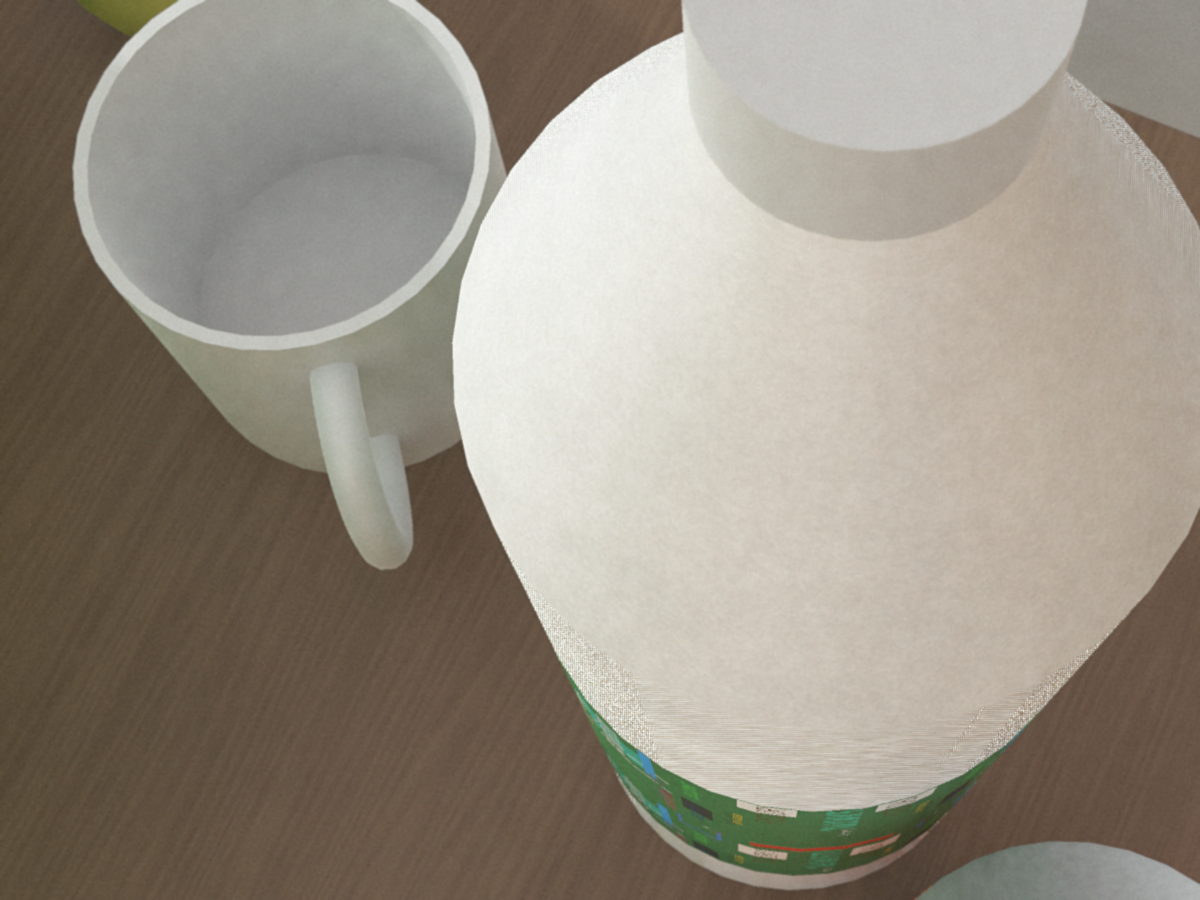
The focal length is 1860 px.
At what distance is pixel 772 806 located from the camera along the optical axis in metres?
0.272

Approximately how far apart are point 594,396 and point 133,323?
0.315m

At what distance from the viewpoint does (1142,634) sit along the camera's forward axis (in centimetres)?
43.1

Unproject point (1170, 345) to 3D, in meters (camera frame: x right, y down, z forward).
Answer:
(0.058, -0.011, 0.189)

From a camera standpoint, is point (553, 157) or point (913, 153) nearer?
point (913, 153)

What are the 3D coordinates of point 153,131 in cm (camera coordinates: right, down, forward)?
(-10.1, -7.2, 42.0)

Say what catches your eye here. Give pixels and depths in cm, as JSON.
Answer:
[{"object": "bottle", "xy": [831, 409], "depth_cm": 16.6}]

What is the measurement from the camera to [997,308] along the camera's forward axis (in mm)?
162

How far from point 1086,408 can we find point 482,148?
8.91 inches

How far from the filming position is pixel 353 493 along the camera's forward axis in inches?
15.00

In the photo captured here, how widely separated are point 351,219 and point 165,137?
6.1 cm

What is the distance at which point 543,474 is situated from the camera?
0.196m

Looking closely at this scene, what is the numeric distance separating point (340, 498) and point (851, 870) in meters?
0.132

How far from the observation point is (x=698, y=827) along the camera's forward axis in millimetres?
337

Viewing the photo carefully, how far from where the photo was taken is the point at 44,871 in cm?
43.4

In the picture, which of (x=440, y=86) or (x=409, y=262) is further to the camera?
(x=409, y=262)

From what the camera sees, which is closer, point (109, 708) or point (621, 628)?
point (621, 628)

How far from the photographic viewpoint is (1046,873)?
0.918 ft
